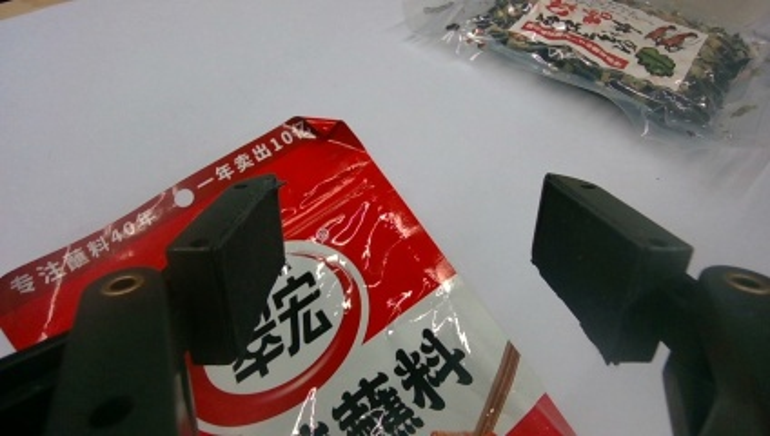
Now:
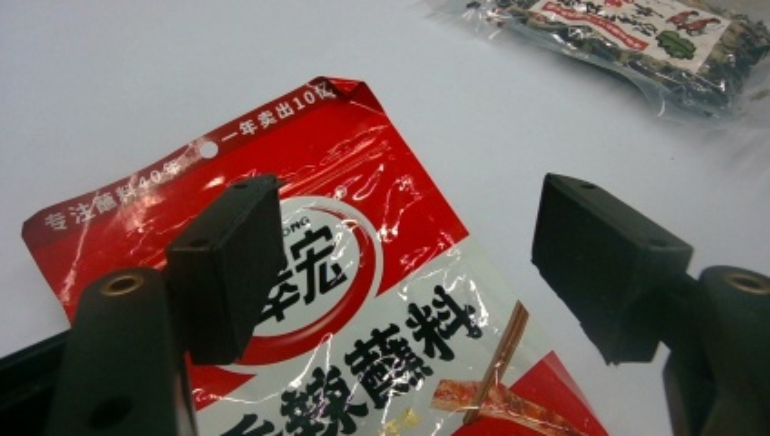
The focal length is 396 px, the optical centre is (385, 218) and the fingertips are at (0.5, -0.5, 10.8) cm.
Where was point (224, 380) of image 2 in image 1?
out of view
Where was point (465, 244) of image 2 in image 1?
[453, 283]
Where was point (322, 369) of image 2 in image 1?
[308, 426]
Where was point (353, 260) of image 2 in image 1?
[337, 306]
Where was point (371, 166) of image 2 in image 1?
[352, 206]
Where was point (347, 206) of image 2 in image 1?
[330, 249]
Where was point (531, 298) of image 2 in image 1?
[521, 339]
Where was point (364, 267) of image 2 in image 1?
[349, 313]
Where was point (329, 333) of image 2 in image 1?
[314, 387]
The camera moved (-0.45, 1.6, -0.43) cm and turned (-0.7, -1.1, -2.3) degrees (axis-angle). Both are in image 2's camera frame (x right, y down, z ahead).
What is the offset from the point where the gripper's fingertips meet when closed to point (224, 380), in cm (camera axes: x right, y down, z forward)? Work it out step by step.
Same point in image 1: out of view, so can't triangulate
Estimated depth ≈ 14.6 cm
Right of the camera = (x - centre x) × depth / focal length = (224 - 385) × 14.6 / 396 = -5.9 cm
Down from the camera = (y - centre y) × depth / focal length = (380 - 218) × 14.6 / 396 = 6.0 cm
From the fingertips = (right, down, depth) - fingertips = (-5.9, 6.0, 14.6) - (0.5, -0.5, 10.8) = (-6.4, 6.5, 3.8) cm
Would closing now pinch that exact spot? no
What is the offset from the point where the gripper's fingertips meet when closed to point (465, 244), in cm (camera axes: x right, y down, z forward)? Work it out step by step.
Same point in image 1: (453, 283)
Lens distortion: small
With the camera's turn undone = (453, 283) rotated by (0.7, 1.1, 2.3) degrees = (458, 281)
Disparity in y = 281 - 244 = 37 px
Pixels from centre = 281 - 218 = 63 px
Depth = (focal length × move down - pixels from centre × move ahead) / disparity = (396 × 1.6 - 63 × (-0.43)) / 37 = (633.6 - (-27.09)) / 37 = 660.69 / 37 = 17.9 cm
Right of the camera = (x - centre x) × depth / focal length = (465 - 385) × 17.9 / 396 = 3.6 cm
Down from the camera = (y - centre y) × depth / focal length = (244 - 218) × 17.9 / 396 = 1.2 cm
From the fingertips = (right, down, depth) - fingertips = (3.6, 1.2, 17.9) - (0.5, -0.5, 10.8) = (3.1, 1.7, 7.1) cm
Would closing now pinch that exact spot? no
